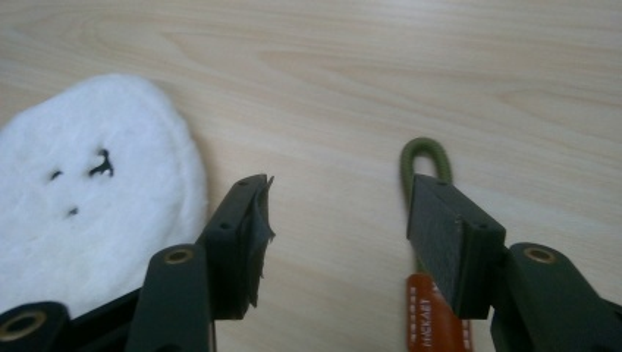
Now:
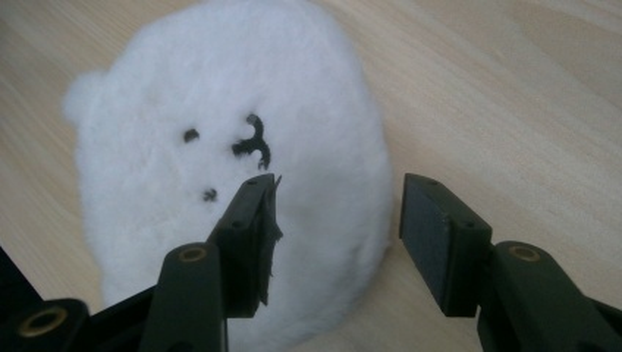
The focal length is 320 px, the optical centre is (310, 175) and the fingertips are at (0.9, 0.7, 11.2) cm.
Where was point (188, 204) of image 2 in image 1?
[55, 222]
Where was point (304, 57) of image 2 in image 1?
[128, 103]
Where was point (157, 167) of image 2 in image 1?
[27, 202]
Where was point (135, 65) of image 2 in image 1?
[9, 137]
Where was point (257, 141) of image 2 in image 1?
[105, 164]
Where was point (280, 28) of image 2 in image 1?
[111, 92]
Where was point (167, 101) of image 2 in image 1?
[36, 156]
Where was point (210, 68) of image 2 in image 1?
[67, 127]
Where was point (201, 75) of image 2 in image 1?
[61, 133]
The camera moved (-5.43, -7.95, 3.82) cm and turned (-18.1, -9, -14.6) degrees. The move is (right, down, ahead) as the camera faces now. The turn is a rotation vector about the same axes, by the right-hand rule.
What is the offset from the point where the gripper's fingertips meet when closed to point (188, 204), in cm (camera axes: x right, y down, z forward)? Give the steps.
Same point in image 1: (55, 222)
Lens distortion: small
Without the rotation = (55, 222) rotated by (18.1, 9, 14.6) degrees = (131, 66)
Shift in y = 66 - 204 = -138 px
Pixels from centre = 66 - 175 = -109 px
Depth = (focal length × move down - pixels from centre × move ahead) / shift = (320 × (-7.95) - (-109) × 3.82) / (-138) = (-2544 - (-416.38)) / (-138) = -2127.62 / (-138) = 15.4 cm
Right of the camera = (x - centre x) × depth / focal length = (188 - 310) × 15.4 / 320 = -5.9 cm
Down from the camera = (y - centre y) × depth / focal length = (204 - 175) × 15.4 / 320 = 1.4 cm
From the fingertips = (right, down, depth) - fingertips = (-5.9, 1.4, 15.4) - (0.9, 0.7, 11.2) = (-6.8, 0.7, 4.2) cm
Between the fingers? no
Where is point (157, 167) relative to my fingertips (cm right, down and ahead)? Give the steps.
Same point in image 1: (27, 202)
Lens distortion: small
Without the rotation = (27, 202) rotated by (18.1, 9, 14.6) degrees = (108, 40)
Shift in y = 40 - 167 = -127 px
Pixels from centre = 40 - 175 = -135 px
Depth = (focal length × move down - pixels from centre × move ahead) / shift = (320 × (-7.95) - (-135) × 3.82) / (-127) = (-2544 - (-515.7)) / (-127) = -2028.3 / (-127) = 16.0 cm
Right of the camera = (x - centre x) × depth / focal length = (157 - 310) × 16.0 / 320 = -7.7 cm
Down from the camera = (y - centre y) × depth / focal length = (167 - 175) × 16.0 / 320 = -0.4 cm
From the fingertips = (right, down, depth) - fingertips = (-7.7, -0.4, 16.0) - (0.9, 0.7, 11.2) = (-8.6, -1.1, 4.8) cm
Between the fingers? no
